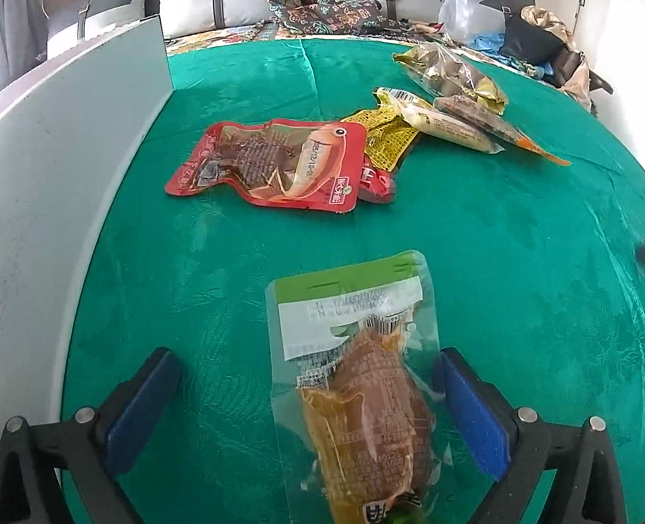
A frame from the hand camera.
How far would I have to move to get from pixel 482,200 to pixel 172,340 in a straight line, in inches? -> I'd say 7.9 in.
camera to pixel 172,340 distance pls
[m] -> 0.114 m, roughly.
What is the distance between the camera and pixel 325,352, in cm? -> About 11.1 cm from the camera.
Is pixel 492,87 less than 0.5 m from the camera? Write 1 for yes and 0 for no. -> 1
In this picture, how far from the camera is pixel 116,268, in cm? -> It's about 13.4 cm away.
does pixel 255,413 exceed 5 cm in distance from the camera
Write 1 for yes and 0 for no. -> 1
